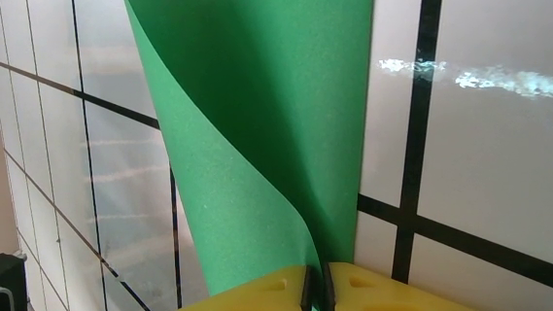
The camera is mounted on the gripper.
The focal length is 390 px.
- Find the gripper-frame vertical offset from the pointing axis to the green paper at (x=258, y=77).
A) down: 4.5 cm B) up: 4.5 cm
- B
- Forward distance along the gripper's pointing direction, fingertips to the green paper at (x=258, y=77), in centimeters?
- 2.2 cm
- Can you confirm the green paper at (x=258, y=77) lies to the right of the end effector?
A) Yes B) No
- B
